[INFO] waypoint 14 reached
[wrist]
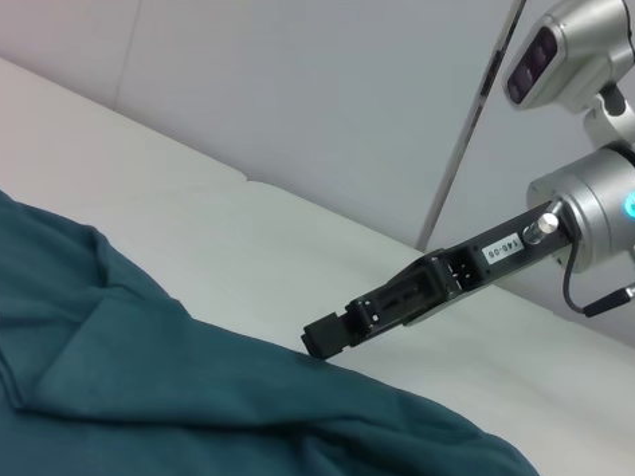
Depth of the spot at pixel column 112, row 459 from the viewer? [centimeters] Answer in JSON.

{"answer_cm": 32.8}

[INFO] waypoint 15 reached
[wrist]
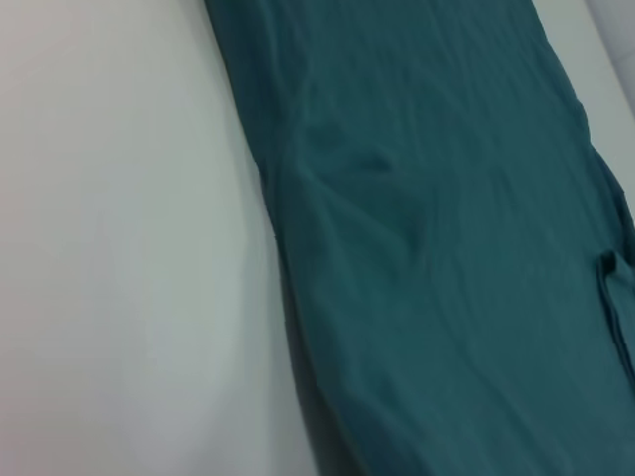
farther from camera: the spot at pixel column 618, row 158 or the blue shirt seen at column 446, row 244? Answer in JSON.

{"answer": "spot at pixel column 618, row 158"}

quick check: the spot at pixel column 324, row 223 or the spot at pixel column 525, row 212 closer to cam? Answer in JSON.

{"answer": "spot at pixel column 324, row 223"}

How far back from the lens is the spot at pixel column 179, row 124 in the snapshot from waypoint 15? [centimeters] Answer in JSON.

{"answer_cm": 27.3}

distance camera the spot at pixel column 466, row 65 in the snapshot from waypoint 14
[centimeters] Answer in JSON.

{"answer_cm": 74.4}

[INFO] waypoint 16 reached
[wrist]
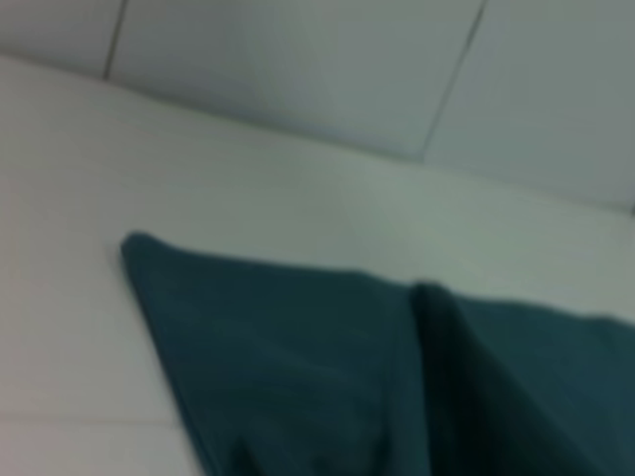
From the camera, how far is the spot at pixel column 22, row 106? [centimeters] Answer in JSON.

{"answer_cm": 69.1}

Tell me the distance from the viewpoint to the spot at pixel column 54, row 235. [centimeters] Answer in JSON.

{"answer_cm": 49.4}

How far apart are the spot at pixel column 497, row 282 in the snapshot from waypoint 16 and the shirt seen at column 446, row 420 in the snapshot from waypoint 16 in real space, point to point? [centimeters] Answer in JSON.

{"answer_cm": 33.5}

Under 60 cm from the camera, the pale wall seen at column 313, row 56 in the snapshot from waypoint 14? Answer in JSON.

{"answer": false}

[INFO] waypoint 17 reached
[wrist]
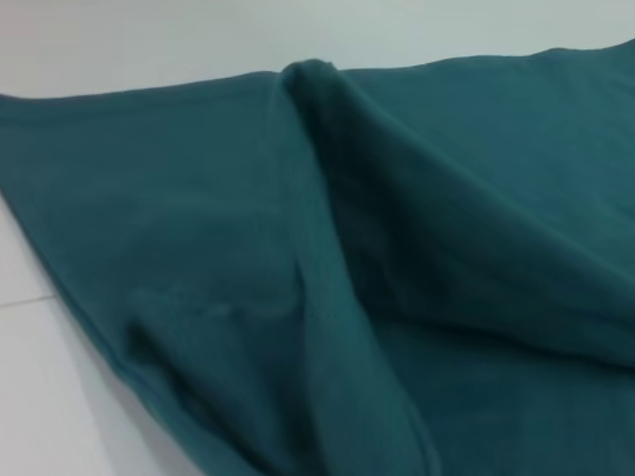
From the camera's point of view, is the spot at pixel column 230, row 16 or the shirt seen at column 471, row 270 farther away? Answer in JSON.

{"answer": "spot at pixel column 230, row 16"}

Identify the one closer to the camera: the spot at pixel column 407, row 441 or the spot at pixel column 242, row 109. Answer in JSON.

{"answer": "spot at pixel column 407, row 441"}

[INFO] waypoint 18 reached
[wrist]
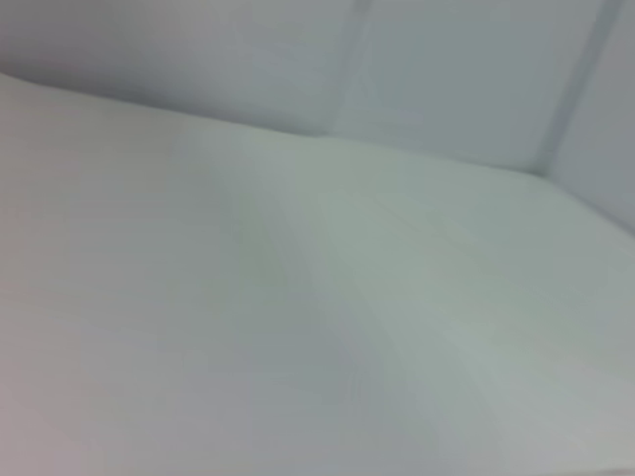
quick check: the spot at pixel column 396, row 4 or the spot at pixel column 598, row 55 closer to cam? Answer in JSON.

{"answer": "spot at pixel column 396, row 4"}

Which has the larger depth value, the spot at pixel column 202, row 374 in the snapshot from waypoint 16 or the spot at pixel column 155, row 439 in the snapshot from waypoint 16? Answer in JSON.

{"answer": "spot at pixel column 202, row 374 in the snapshot from waypoint 16"}

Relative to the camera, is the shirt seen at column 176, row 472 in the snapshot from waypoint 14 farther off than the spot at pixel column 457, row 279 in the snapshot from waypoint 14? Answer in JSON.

{"answer": false}

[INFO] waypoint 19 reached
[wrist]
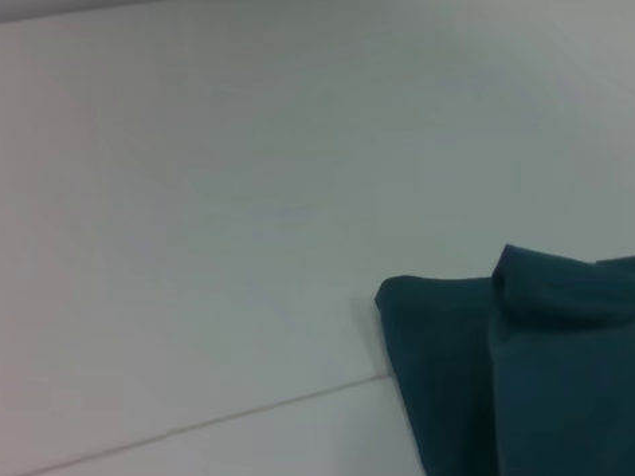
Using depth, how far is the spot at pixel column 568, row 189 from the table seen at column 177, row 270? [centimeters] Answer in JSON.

{"answer_cm": 21.2}

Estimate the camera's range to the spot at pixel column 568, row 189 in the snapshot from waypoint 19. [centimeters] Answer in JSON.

{"answer_cm": 44.3}

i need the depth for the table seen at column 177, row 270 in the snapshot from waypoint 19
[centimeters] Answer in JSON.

{"answer_cm": 40.5}

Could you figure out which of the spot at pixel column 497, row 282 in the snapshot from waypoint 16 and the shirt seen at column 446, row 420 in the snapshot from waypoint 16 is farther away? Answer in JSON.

{"answer": "spot at pixel column 497, row 282 in the snapshot from waypoint 16"}

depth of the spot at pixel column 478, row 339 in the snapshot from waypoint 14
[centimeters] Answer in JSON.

{"answer_cm": 60.9}

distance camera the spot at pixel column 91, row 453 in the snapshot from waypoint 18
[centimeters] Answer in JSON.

{"answer_cm": 37.1}

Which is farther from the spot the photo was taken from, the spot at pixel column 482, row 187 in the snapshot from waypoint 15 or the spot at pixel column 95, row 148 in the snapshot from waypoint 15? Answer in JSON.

{"answer": "spot at pixel column 482, row 187 in the snapshot from waypoint 15"}

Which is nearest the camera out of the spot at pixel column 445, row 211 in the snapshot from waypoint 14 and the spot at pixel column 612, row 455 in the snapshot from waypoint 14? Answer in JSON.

{"answer": "spot at pixel column 612, row 455 in the snapshot from waypoint 14"}

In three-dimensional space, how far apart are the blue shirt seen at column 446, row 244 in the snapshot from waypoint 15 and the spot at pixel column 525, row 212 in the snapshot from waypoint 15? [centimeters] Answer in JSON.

{"answer_cm": 13.3}

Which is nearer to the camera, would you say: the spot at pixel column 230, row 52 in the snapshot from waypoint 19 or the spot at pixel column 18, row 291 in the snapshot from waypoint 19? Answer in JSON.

{"answer": "spot at pixel column 18, row 291 in the snapshot from waypoint 19"}

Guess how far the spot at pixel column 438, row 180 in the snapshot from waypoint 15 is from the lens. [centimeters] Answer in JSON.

{"answer_cm": 40.3}

